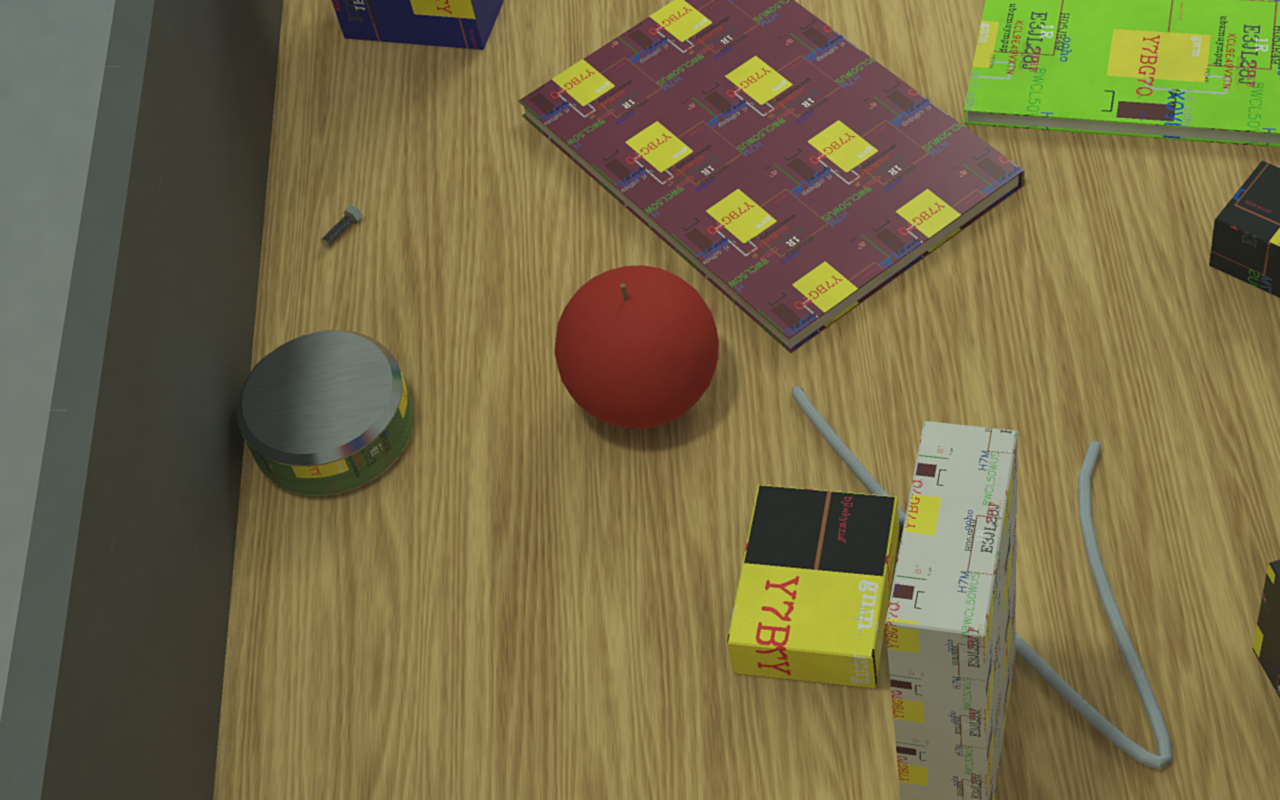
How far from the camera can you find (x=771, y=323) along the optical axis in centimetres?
106.2

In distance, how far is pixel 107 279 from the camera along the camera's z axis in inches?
35.65

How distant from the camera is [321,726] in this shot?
0.971m

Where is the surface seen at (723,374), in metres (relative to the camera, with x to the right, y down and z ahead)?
(0.042, -0.013, 1.062)

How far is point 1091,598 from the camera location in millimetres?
956

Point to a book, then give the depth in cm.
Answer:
(771, 156), 113.0 cm

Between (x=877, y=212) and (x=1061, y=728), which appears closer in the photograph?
(x=1061, y=728)

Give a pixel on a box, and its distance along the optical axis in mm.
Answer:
(954, 613), 758 mm

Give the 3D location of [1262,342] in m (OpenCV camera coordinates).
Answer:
(0.306, -0.028, 1.028)

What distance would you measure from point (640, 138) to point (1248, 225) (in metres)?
0.329

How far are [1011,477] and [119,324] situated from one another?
0.387 metres

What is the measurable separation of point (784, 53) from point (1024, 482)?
1.021ft

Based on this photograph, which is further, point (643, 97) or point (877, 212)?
point (643, 97)

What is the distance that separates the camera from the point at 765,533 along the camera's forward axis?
967mm

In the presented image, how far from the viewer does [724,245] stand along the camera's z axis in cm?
109.7

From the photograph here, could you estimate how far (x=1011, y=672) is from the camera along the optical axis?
3.040 feet

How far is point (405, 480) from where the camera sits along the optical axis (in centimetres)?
105.0

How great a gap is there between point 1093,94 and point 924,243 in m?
0.135

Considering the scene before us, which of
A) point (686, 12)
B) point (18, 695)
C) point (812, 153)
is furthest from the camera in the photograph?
point (686, 12)
